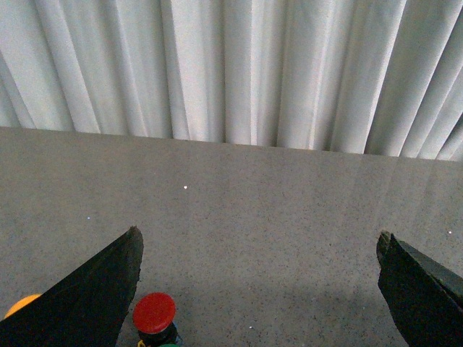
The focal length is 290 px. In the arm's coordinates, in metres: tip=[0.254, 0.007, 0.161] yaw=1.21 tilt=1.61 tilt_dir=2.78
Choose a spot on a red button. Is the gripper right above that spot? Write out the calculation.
Red button: pixel (153, 313)
Going straight down, the gripper lands: below the picture
Offset right in the picture: about -0.073 m
Offset up in the picture: about 0.092 m
Picture right, in the arm's axes = (cos(yaw), sin(yaw)) = (cos(1.21), sin(1.21)) = (0.353, 0.936)
Picture up, in the arm's axes = (-sin(yaw), cos(yaw)) = (-0.936, 0.353)
Move = offset right * picture right + offset up * picture up = -0.073 * (0.353, 0.936) + 0.092 * (-0.936, 0.353) = (-0.112, -0.036) m
Goal = tip + move = (0.254, 0.007) + (-0.112, -0.036) = (0.142, -0.029) m
Length of the move = sqrt((-0.112)^2 + (-0.036)^2) = 0.118 m
Lined up (within 0.02 m)? 0.118 >= 0.02, so no
